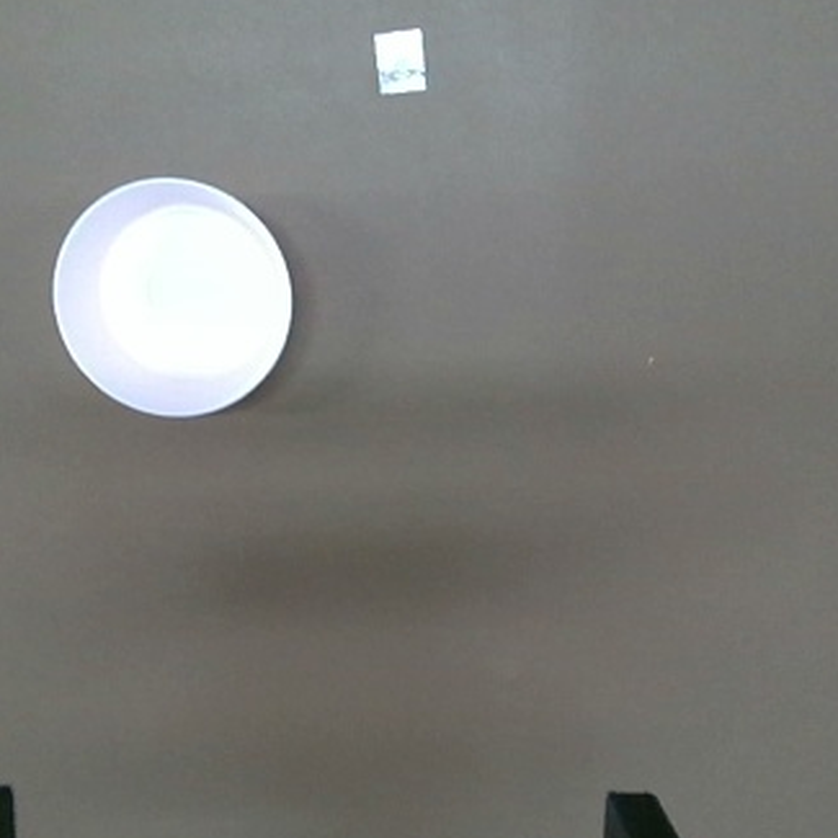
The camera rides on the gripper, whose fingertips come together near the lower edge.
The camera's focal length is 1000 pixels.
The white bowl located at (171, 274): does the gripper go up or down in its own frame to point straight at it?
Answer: You'd move up.
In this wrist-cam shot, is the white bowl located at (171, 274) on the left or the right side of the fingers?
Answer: I'd say left.
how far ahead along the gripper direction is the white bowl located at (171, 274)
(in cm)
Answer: That'd be 38.7 centimeters.
